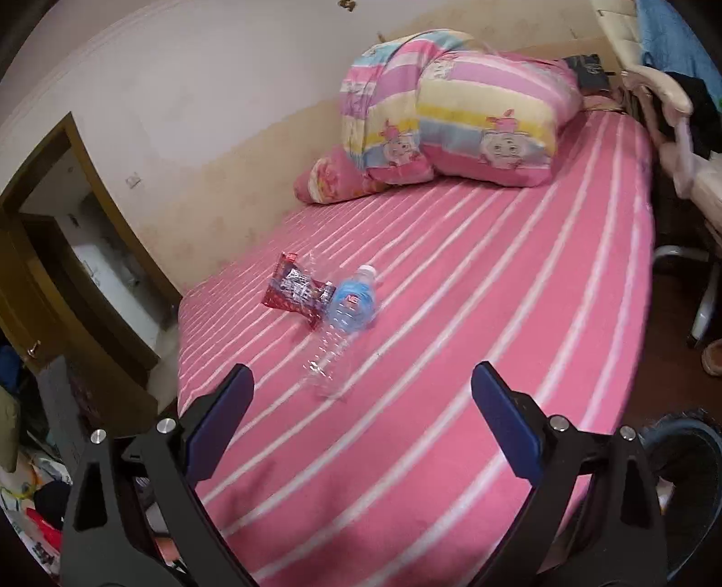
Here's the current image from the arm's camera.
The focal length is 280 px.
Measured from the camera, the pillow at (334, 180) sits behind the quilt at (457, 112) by 0.507m.
